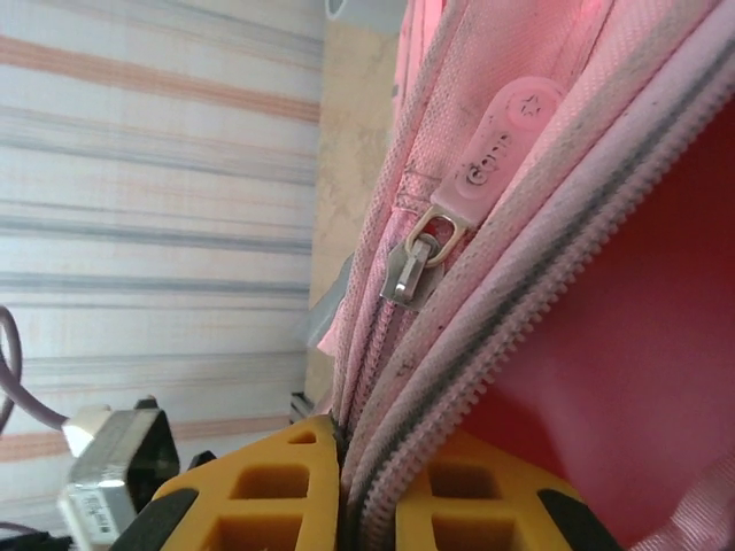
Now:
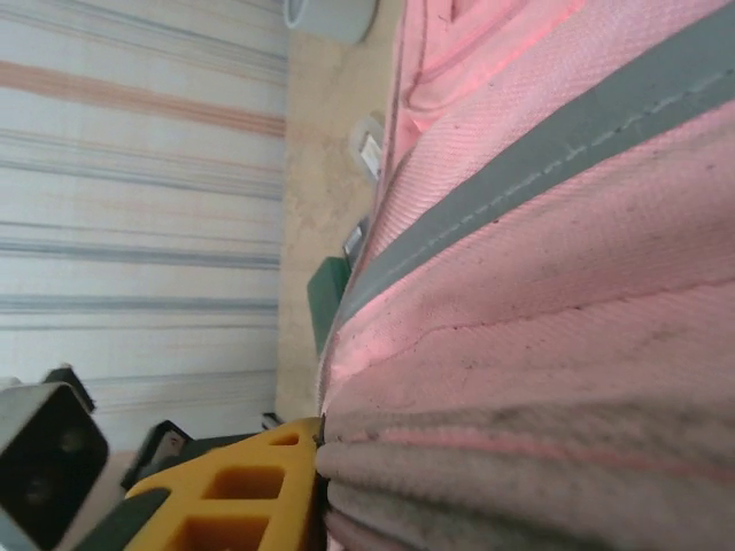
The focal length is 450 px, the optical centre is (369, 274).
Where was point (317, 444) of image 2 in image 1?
on the gripper
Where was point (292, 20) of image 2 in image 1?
[332, 11]
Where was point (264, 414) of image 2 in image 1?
[294, 394]
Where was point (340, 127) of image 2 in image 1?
[377, 119]
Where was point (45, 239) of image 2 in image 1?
[89, 221]
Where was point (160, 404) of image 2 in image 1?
[194, 381]
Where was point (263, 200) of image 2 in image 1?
[296, 185]
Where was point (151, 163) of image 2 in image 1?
[188, 148]
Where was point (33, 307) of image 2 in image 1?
[79, 286]
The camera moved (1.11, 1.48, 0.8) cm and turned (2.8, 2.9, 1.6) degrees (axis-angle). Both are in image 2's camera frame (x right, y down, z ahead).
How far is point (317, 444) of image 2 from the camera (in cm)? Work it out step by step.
In image 1: it moves with the camera, so can't triangulate
Estimated depth ≈ 7.6 cm
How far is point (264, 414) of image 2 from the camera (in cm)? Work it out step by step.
In image 1: (294, 394)
Lens distortion: small
Corrected for the turn = (294, 394) rotated by (-2.8, -2.9, -1.6) degrees = (273, 422)
Shift in x = 273 - 264 = 9 px, too small to triangulate
Estimated depth ≈ 74.7 cm
